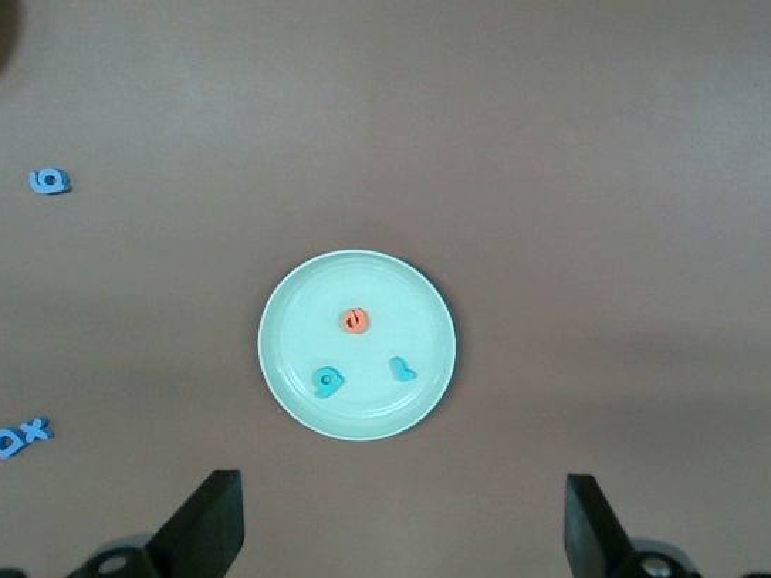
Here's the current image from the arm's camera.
Which side of the fingers is the green plate at 358,348 on, and how far over? I need it in mm.
75 millimeters to the left
how far ahead along the gripper direction is the green plate at 358,348
I need it in mm.
406 millimeters
